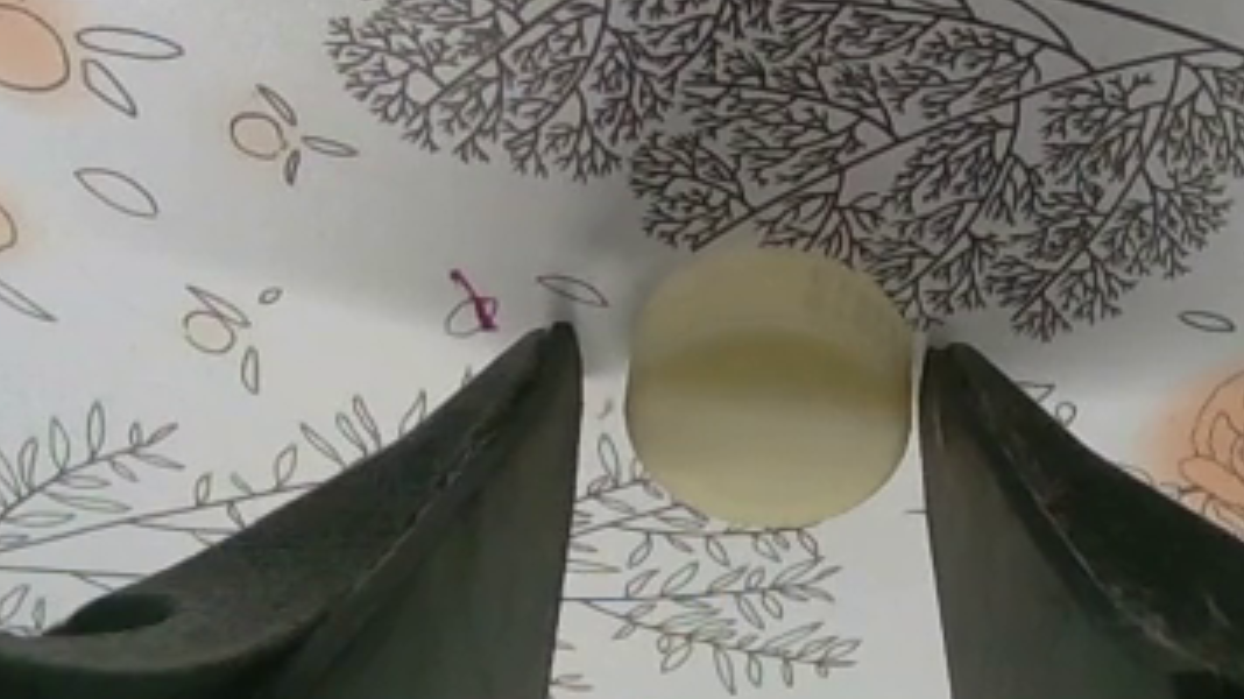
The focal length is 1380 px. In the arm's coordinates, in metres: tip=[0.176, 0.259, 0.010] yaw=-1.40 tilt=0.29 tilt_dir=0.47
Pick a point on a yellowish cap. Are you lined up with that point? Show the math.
Yellowish cap: pixel (767, 382)
Going straight down, the gripper lands at: (745, 363)
Gap right in the image ≈ 0.003 m
Gap up in the image ≈ 0.007 m
Image right, in the arm's axes = (cos(yaw), sin(yaw)) = (cos(-1.40), sin(-1.40)) = (0.170, -0.985)
Image up, in the arm's axes = (-sin(yaw), cos(yaw)) = (0.985, 0.170)
Move = gap right · image right + gap up · image up = 0.003 · (0.170, -0.985) + 0.007 · (0.985, 0.170) = (0.007, -0.002) m
Goal = tip + move = (0.176, 0.259) + (0.007, -0.002) = (0.183, 0.257) m
Length of the move = √(0.007² + (-0.002)²) = 0.007 m
Lined up (within 0.02 m)? 0.007 < 0.02, so yes
